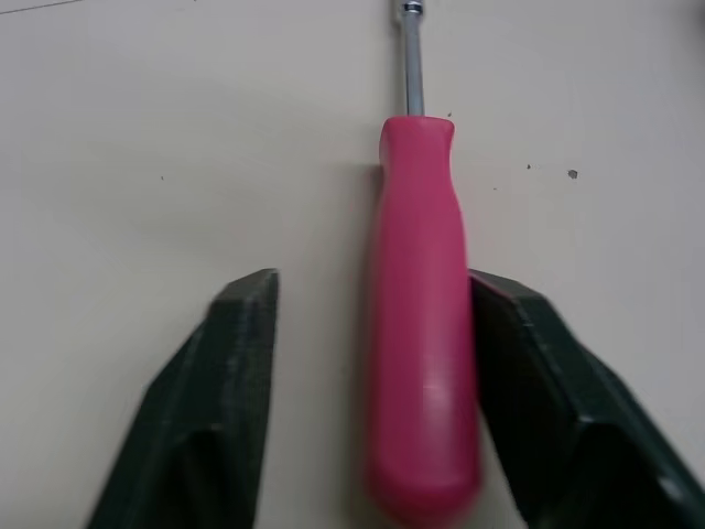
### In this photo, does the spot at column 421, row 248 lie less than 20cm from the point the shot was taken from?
yes

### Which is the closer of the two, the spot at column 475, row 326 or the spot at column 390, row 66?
spot at column 475, row 326

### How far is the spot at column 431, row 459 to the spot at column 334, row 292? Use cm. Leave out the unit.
4.5

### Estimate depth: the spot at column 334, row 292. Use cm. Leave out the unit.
10.3

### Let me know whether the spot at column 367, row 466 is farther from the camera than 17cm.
no

